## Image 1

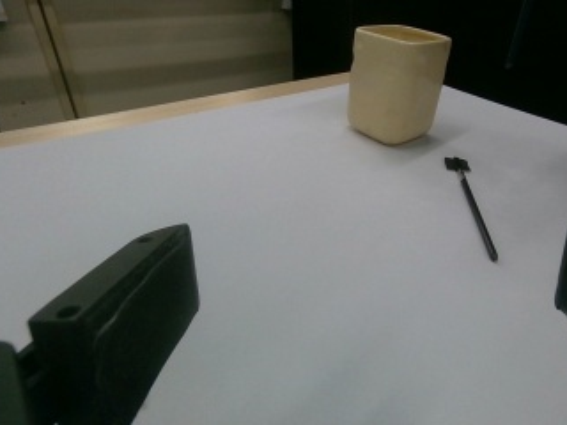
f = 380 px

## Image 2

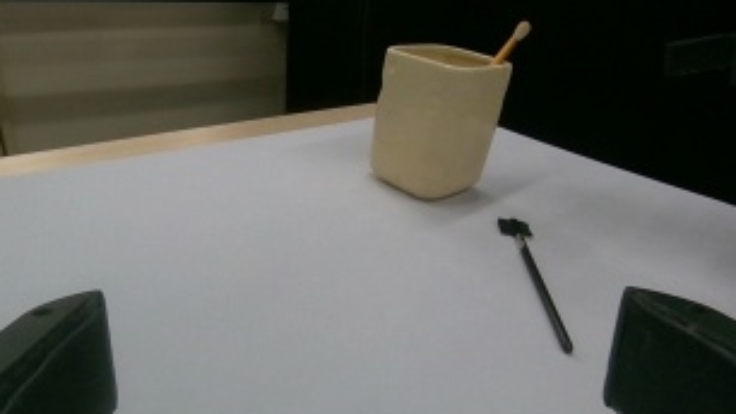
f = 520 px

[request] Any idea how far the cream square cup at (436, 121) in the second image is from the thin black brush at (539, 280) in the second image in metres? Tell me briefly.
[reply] Estimated: 0.145 meters.
